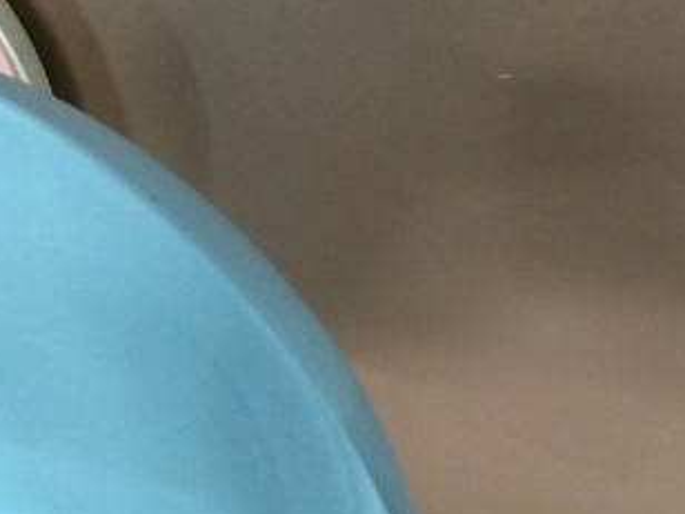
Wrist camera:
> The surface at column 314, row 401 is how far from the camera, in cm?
Seen from the camera, the surface at column 314, row 401 lies at a depth of 16.1 centimeters.
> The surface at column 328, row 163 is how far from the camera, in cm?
Seen from the camera, the surface at column 328, row 163 lies at a depth of 37.4 centimeters.
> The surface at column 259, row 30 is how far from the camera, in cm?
Seen from the camera, the surface at column 259, row 30 lies at a depth of 35.6 centimeters.
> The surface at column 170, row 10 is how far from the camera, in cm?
Seen from the camera, the surface at column 170, row 10 lies at a depth of 37.3 centimeters.
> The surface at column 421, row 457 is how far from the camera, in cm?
Seen from the camera, the surface at column 421, row 457 lies at a depth of 43.8 centimeters.
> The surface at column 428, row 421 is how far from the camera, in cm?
Seen from the camera, the surface at column 428, row 421 lies at a depth of 42.5 centimeters.
